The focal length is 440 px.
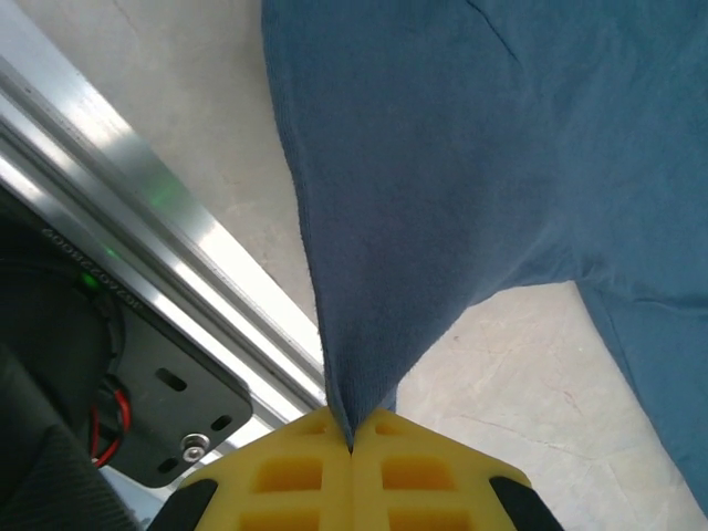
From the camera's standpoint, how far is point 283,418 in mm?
234

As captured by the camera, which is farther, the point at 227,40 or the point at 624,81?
the point at 624,81

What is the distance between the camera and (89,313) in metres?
0.160

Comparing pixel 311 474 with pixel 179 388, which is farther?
pixel 179 388

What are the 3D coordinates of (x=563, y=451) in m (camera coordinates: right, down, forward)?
(0.153, 0.131, 0.306)

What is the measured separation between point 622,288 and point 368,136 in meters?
0.178

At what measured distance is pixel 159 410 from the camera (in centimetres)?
20.6

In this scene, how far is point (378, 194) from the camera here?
18.7cm

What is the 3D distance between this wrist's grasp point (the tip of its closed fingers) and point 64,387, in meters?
0.093

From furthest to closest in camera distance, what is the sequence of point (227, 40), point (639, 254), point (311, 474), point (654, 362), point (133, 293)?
point (654, 362) > point (639, 254) > point (133, 293) > point (227, 40) > point (311, 474)

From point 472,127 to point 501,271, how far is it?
0.231 ft

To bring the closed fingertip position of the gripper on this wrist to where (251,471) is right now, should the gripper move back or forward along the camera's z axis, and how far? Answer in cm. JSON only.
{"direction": "back", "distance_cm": 2.7}

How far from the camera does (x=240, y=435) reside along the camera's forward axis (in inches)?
9.04

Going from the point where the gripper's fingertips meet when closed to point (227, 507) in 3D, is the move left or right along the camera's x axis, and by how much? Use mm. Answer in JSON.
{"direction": "left", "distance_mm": 17}

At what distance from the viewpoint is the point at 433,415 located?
0.259m

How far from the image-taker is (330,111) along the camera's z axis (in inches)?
6.84

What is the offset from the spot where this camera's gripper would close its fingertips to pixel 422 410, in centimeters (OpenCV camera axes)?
(4.3, 5.0, 16.3)

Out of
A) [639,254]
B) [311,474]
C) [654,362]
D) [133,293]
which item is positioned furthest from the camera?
[654,362]

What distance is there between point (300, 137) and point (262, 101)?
0.020 m

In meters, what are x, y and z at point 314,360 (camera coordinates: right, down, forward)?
(-0.017, 0.048, 0.223)

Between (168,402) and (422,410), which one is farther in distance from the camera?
(422,410)

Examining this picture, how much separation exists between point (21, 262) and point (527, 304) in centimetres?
23.7

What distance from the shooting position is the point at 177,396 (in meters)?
0.205

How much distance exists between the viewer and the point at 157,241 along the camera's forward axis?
18.1 centimetres

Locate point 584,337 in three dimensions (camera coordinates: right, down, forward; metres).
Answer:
(0.146, 0.044, 0.265)

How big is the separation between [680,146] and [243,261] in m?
0.232

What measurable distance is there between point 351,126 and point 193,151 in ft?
0.209
